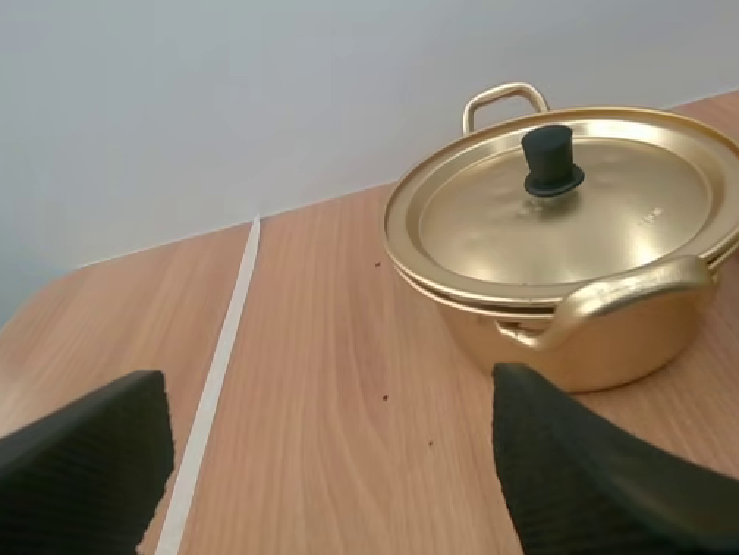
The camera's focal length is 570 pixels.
From the viewpoint of this photo, the spot at pixel (285, 469) is 275 millimeters away.
The z-distance from the camera to the spot at pixel (631, 35) is 417 millimeters.
The spot at pixel (584, 12) sits 407 millimeters from the camera.
Comparing the spot at pixel (497, 526) with the spot at pixel (266, 149), the object at greater depth is the spot at pixel (266, 149).
The offset in depth of the spot at pixel (35, 102) relative to the spot at pixel (414, 367) is 140 millimeters.
The 3D distance between the spot at pixel (414, 367) and the spot at pixel (584, 12) comes to 296 millimeters.
The spot at pixel (35, 102) lies at a distance from the spot at pixel (285, 469) of about 356 millimeters.
